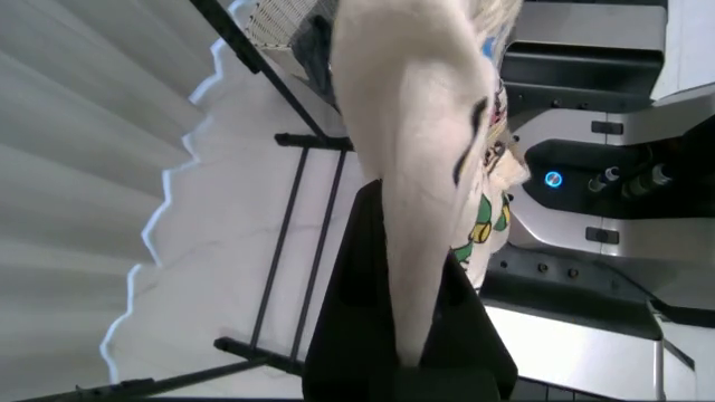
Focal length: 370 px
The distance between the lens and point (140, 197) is 1.27 m.
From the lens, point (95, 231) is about 1.15 m away.
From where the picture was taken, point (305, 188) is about 1.23 m away.
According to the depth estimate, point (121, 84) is 1.14 m from the camera.
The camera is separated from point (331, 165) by 1.22 m.
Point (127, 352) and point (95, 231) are 0.43 m apart.
